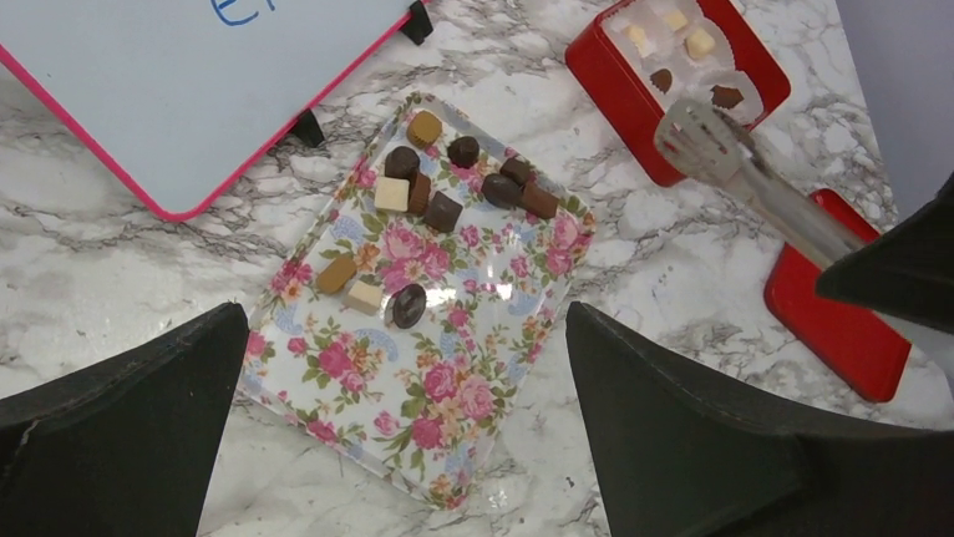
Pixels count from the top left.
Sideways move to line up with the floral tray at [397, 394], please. left 18 millimeters
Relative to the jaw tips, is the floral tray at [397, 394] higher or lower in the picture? lower
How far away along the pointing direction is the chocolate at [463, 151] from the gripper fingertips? roughly 288 millimeters
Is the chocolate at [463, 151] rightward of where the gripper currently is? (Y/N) Y
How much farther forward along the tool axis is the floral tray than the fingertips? roughly 102 millimeters
